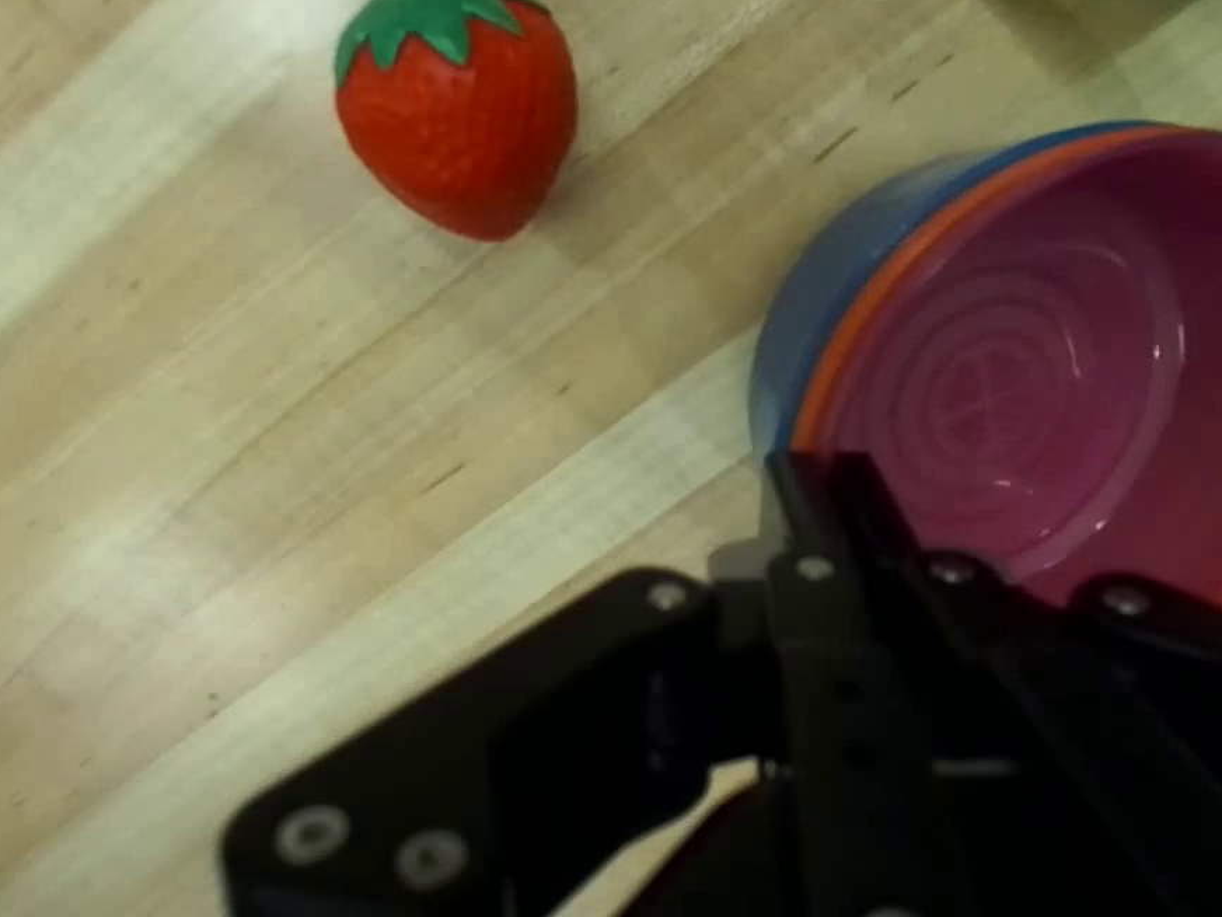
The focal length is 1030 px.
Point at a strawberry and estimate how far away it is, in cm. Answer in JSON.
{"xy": [456, 84], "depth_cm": 17.7}
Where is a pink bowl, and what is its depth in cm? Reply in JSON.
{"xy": [1117, 365], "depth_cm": 22.5}
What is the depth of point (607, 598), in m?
0.117
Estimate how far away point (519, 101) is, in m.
0.182
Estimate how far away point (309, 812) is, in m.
0.085
